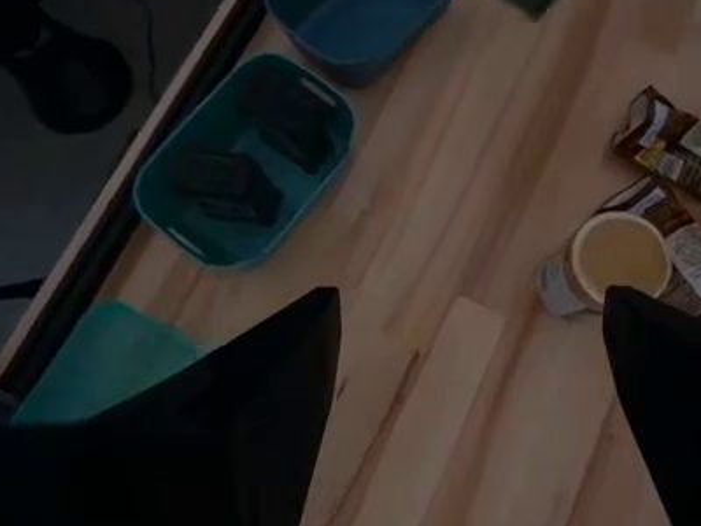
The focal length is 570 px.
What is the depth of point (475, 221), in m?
0.451
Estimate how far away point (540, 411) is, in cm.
41.5
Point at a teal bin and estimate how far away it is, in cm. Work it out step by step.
Position in the image: (223, 244)
Edge pixels: (179, 244), (318, 79)
Apparent size = sqrt((318 - 179)^2 + (244 - 79)^2) = 216 px
Actual size ≈ 15.7 cm
Depth = focal length * actual size / apparent size = 570 * 15.7 / 216 = 41.4 cm
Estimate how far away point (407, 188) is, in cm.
45.8
